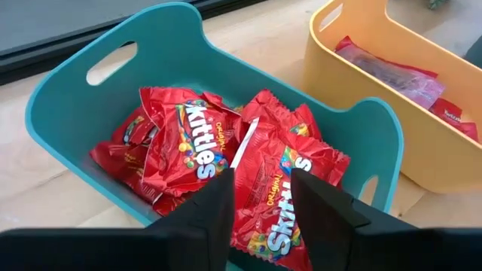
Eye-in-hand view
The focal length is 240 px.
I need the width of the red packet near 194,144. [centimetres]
5.4
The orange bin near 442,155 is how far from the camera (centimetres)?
17.6
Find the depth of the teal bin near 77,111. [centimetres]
16.3
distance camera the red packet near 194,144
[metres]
0.151
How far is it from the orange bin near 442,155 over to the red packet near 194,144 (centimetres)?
17.8
